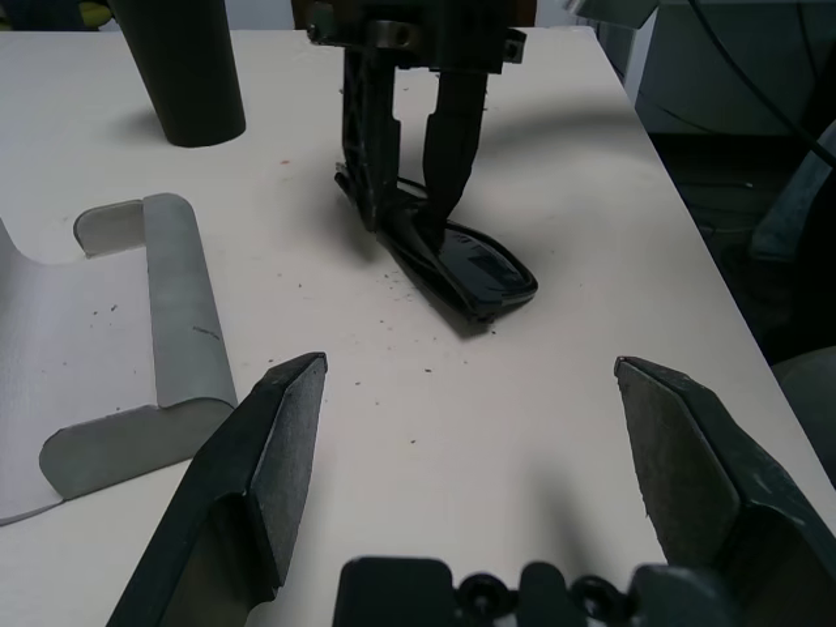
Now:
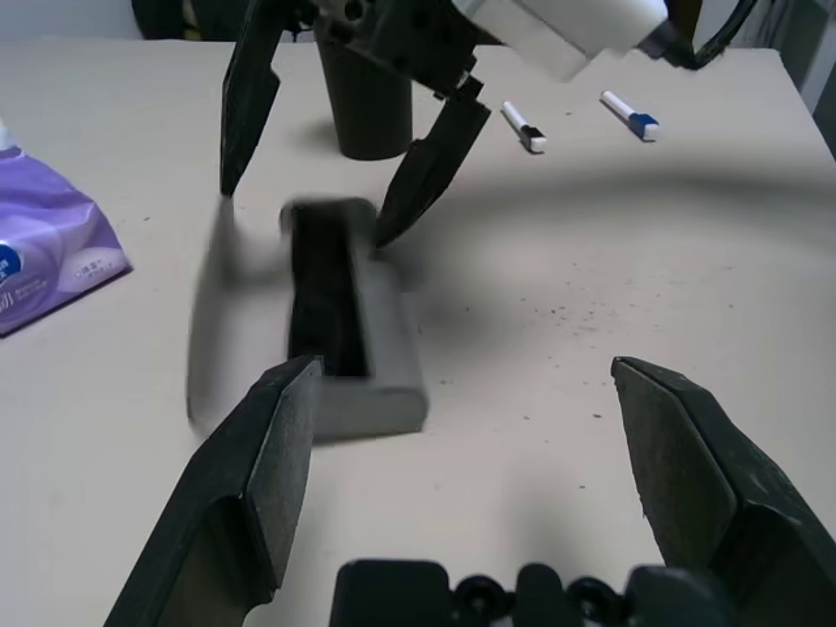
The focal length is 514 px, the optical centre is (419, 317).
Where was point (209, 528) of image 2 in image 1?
on the gripper
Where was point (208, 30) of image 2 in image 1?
[21, 20]
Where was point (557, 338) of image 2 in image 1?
[392, 300]
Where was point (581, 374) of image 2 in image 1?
[416, 331]
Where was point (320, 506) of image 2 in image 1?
[133, 511]
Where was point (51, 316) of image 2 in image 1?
out of view
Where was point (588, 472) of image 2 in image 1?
[421, 424]
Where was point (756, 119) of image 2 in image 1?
[578, 83]
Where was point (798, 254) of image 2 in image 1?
[613, 197]
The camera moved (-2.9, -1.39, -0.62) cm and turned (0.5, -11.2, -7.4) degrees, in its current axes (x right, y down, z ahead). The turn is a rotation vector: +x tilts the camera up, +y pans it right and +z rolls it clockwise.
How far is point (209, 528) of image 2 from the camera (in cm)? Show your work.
Match in image 1: it moves with the camera, so can't triangulate
Depth by eye ≈ 7.2 cm
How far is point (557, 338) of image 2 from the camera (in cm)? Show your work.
Match in image 1: (392, 300)
Lens distortion: small
Corrected for the turn = (392, 300) rotated by (-0.5, 11.2, 7.4) degrees = (495, 308)
Disparity in x = 495 − 557 = -62 px
Pixels from centre = 495 − 419 = 76 px
Depth = (focal length × move right − pixels from centre × move ahead) / disparity = (514 × (-2.9) − 76 × (-0.62)) / (-62) = (-1490.6 − (-47.12)) / (-62) = -1443.48 / (-62) = 23.3 cm
